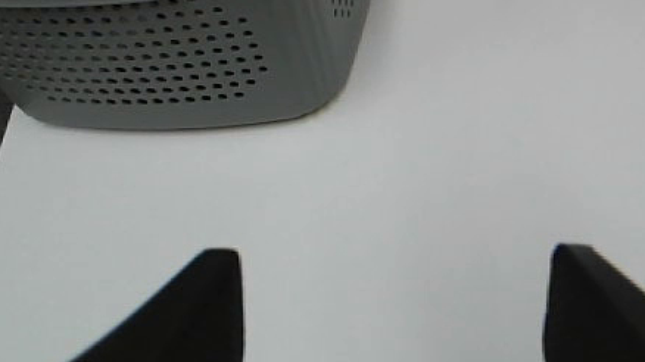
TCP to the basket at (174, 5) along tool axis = 277 millimeters
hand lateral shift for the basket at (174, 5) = Left by 110 millimeters
